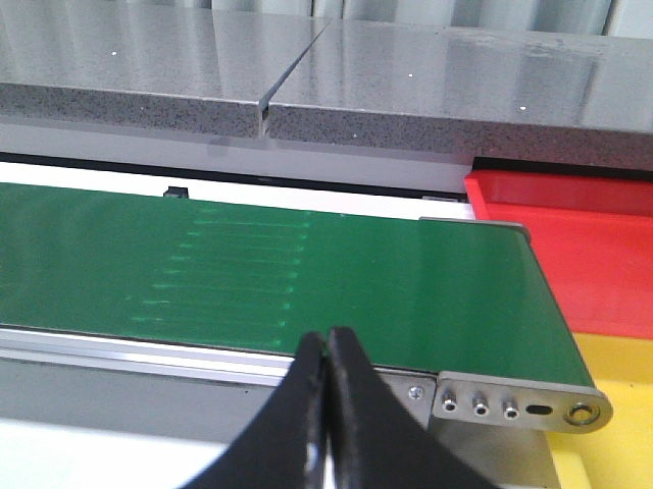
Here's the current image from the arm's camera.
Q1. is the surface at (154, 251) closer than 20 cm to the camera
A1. no

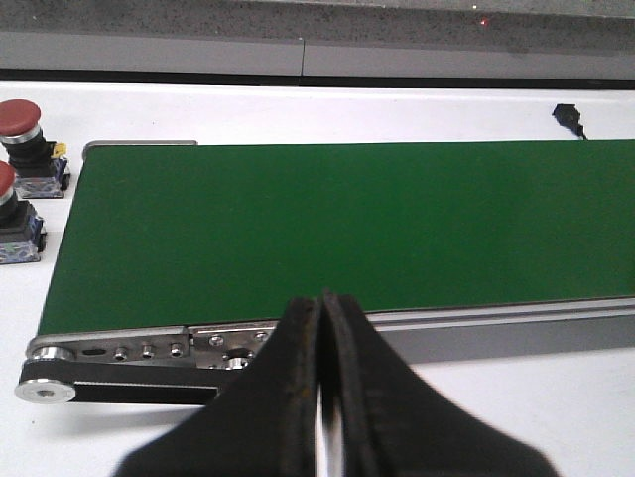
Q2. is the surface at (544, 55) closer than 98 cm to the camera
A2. yes

